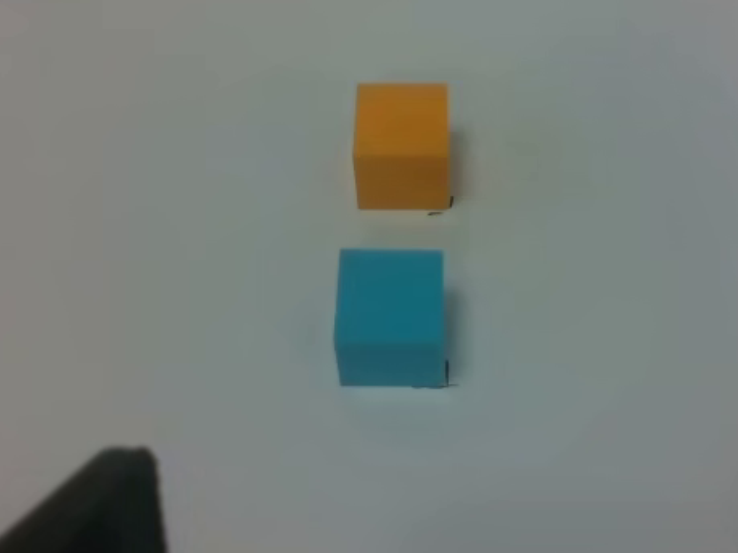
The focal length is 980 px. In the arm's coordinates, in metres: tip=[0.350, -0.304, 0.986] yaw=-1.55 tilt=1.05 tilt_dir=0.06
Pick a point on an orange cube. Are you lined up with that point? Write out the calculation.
Orange cube: at (399, 145)
Where the gripper would land if lowered straight down: below the picture
Offset right in the picture ≈ -0.011 m
Offset up in the picture ≈ 0.233 m
Picture right, in the arm's axes = (cos(yaw), sin(yaw)) = (cos(-1.55), sin(-1.55)) = (0.021, -1.000)
Picture up, in the arm's axes = (-sin(yaw), cos(yaw)) = (1.000, 0.021)
Move = offset right · picture right + offset up · picture up = -0.011 · (0.021, -1.000) + 0.233 · (1.000, 0.021) = (0.233, 0.016) m
Goal = tip + move = (0.350, -0.304) + (0.233, 0.016) = (0.583, -0.288) m
Distance to move = √(0.233² + 0.016²) = 0.234 m
Lined up (within 0.02 m)? 0.234 ≥ 0.02, so no
